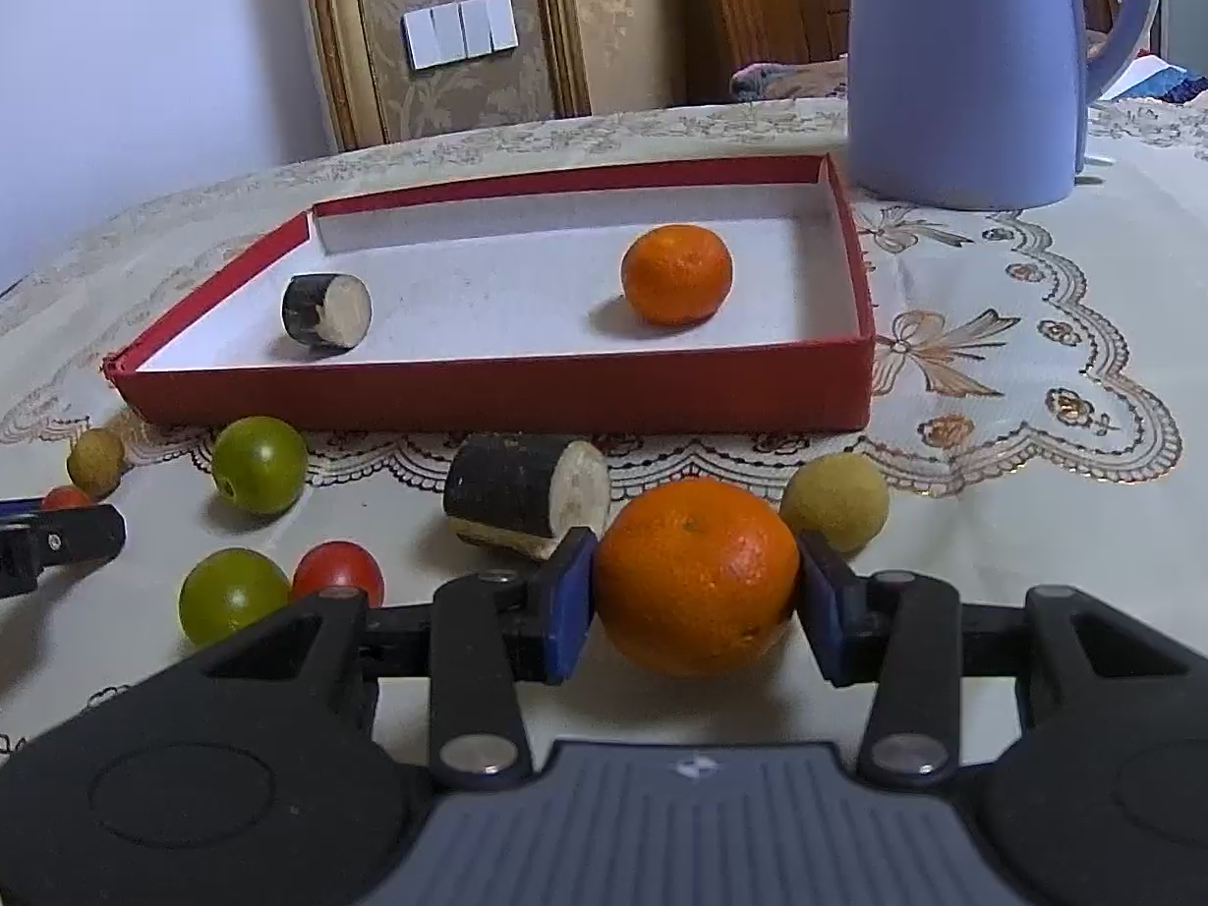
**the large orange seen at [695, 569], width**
3.6 cm.

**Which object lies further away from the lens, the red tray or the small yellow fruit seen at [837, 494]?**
The red tray.

